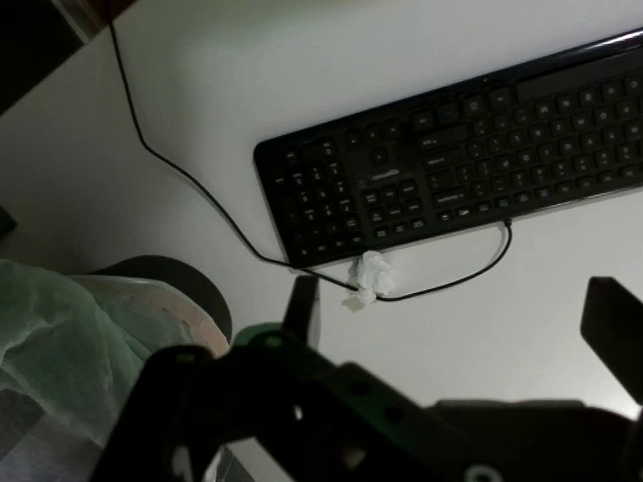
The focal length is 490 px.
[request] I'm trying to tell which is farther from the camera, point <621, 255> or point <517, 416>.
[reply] Point <621, 255>
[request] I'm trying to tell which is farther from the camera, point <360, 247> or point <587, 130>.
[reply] Point <360, 247>
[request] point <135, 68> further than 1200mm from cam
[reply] No
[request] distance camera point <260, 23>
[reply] Roughly 455mm
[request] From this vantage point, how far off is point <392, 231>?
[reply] Roughly 487mm
